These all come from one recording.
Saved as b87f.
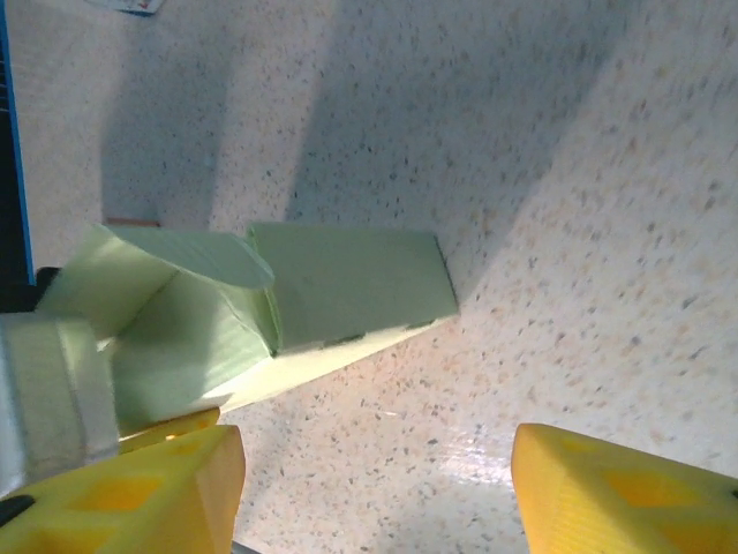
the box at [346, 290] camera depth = 0.154 m
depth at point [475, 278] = 0.199 m
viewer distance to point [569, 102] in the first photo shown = 0.170 m
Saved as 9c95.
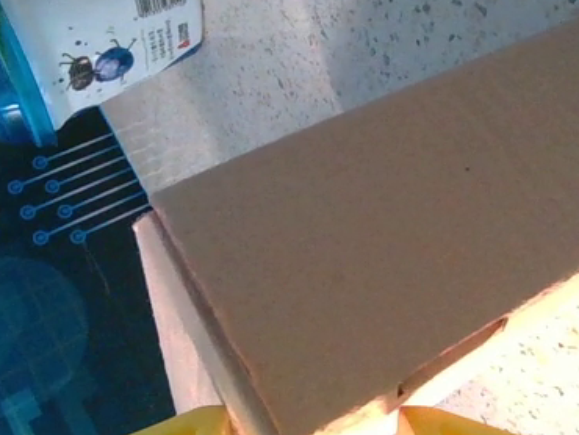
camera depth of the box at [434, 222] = 0.089 m
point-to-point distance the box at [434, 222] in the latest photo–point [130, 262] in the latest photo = 0.713 m
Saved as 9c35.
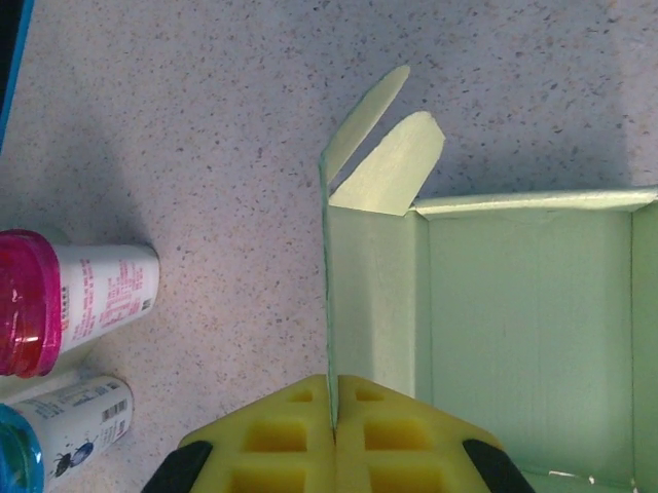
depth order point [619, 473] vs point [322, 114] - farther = point [322, 114]
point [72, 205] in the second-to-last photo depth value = 0.774 m
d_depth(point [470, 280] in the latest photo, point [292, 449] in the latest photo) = 0.147 m
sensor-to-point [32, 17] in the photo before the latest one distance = 0.262 m
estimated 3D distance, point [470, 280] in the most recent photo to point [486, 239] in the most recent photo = 0.024 m
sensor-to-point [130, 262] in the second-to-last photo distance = 0.766 m
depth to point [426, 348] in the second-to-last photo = 0.081 m
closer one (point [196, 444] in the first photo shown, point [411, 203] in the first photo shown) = point [196, 444] in the first photo shown
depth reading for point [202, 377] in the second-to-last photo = 0.092 m
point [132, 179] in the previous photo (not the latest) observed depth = 0.801 m
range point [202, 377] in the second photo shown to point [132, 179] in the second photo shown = 0.738 m
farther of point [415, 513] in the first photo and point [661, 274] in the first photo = point [415, 513] in the first photo
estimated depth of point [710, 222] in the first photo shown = 0.145 m
